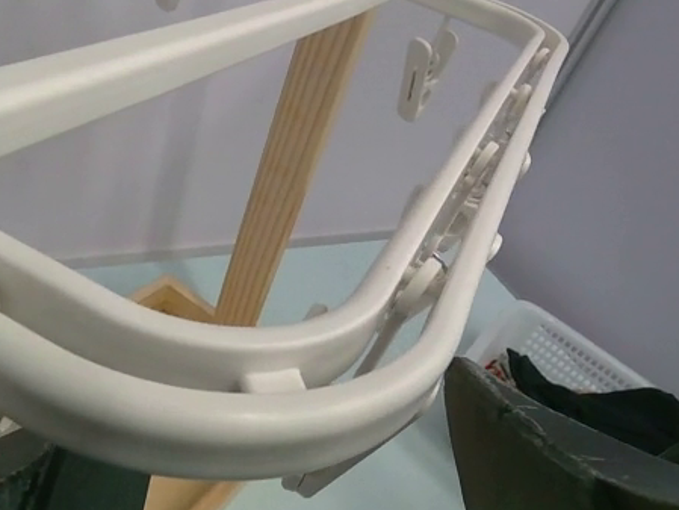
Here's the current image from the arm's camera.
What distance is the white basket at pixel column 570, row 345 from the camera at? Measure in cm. around 85 cm
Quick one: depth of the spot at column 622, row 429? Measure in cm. around 75 cm
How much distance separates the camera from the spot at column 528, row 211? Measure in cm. around 111 cm
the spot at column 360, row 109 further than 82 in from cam no
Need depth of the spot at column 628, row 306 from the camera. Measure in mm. around 975 mm
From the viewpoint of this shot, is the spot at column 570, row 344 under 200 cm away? yes
